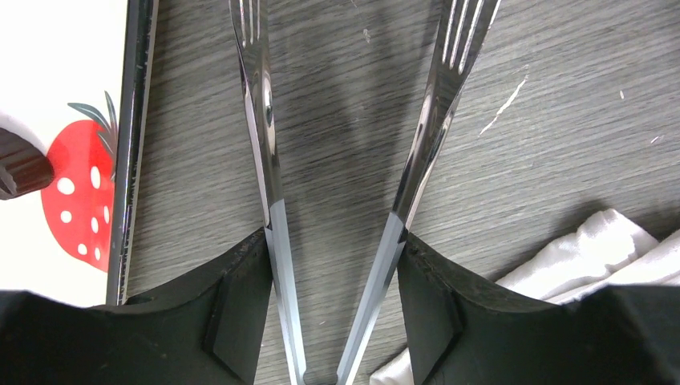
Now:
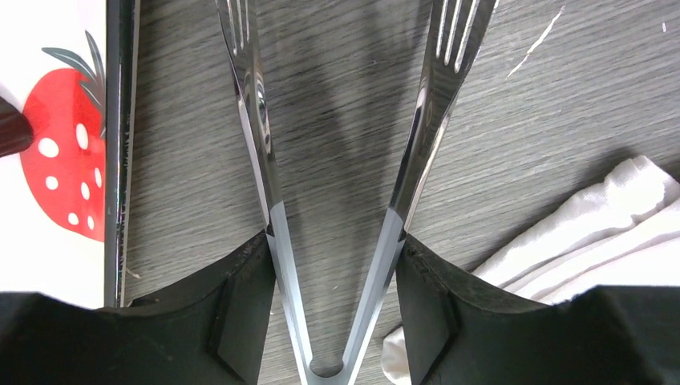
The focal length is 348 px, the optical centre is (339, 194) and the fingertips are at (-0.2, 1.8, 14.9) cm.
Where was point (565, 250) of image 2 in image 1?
[545, 296]
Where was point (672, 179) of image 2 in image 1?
[643, 231]
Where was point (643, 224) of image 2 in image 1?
[617, 273]
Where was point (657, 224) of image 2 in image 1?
[629, 274]
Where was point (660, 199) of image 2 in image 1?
[631, 250]
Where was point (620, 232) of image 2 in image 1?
[596, 280]
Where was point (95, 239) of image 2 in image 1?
[101, 269]
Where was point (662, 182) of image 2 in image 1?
[631, 235]
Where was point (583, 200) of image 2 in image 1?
[558, 248]
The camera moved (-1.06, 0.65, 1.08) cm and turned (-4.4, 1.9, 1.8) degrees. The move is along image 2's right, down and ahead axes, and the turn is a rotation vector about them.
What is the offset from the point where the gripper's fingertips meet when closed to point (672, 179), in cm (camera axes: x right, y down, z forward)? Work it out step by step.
In image 1: (643, 231)
Lens distortion: small
Corrected for the turn = (643, 231) rotated by (4.4, -1.9, -1.8) degrees = (623, 194)
Parallax in x = 623 - 672 = -49 px
Pixels from centre = 623 - 339 = 284 px
Depth = (focal length * move right - pixels from centre * move ahead) / parallax = (348 * (-1.06) - 284 * 1.08) / (-49) = (-368.88 - 306.72) / (-49) = -675.6 / (-49) = 13.8 cm
Right of the camera: about 13.4 cm
Down from the camera: about -0.6 cm
Offset = (right, down, depth) - fingertips = (13.4, -0.6, 13.8) - (-0.2, 1.8, 14.9) = (13.6, -2.4, -1.1) cm
Between the fingers? no
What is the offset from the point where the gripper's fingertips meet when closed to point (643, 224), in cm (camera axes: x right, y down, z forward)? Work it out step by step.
In image 1: (617, 273)
Lens distortion: small
Corrected for the turn = (617, 273) rotated by (4.4, -1.9, -1.8) degrees = (597, 236)
Parallax in x = 597 - 643 = -46 px
Pixels from centre = 597 - 339 = 258 px
Depth = (focal length * move right - pixels from centre * move ahead) / parallax = (348 * (-1.06) - 258 * 1.08) / (-46) = (-368.88 - 278.64) / (-46) = -647.52 / (-46) = 14.1 cm
Right of the camera: about 12.5 cm
Down from the camera: about 1.2 cm
Offset = (right, down, depth) - fingertips = (12.5, 1.2, 14.1) - (-0.2, 1.8, 14.9) = (12.7, -0.6, -0.8) cm
Between the fingers? no
